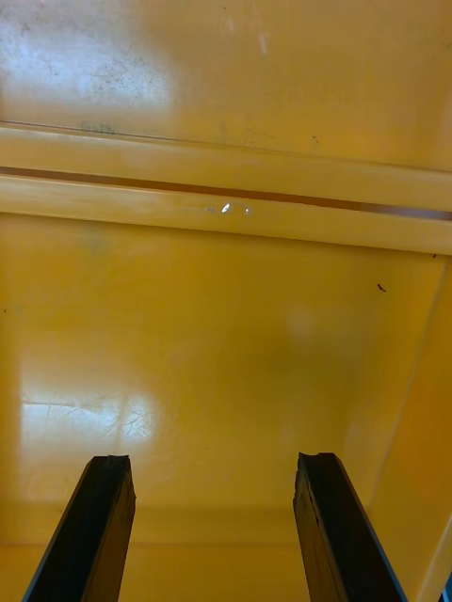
Operator: If you stretched a string from the spot at (210, 236) straight to the spot at (50, 344), how long would it be? (Unit: centimetres) No need to be exact.
Robot: 12
Operator: How do the spot at (210, 236) and the spot at (51, 456) compare, which is closer to the camera?
Robot: spot at (210, 236)
Operator: Distance from camera to the spot at (49, 354): does it exceed 60cm? Yes or no?
Robot: no
